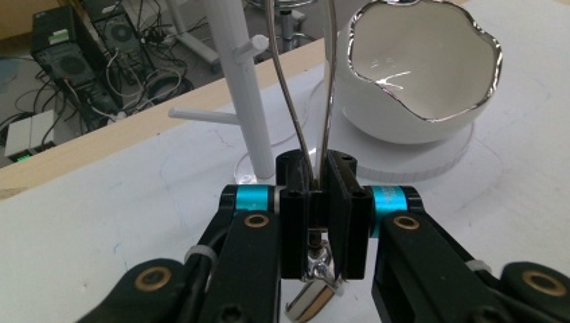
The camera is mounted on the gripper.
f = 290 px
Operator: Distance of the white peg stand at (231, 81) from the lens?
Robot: The depth is 183 mm.
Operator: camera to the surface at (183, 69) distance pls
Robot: That's 1562 mm.
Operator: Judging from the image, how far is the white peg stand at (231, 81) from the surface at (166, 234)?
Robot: It comes to 150 mm.
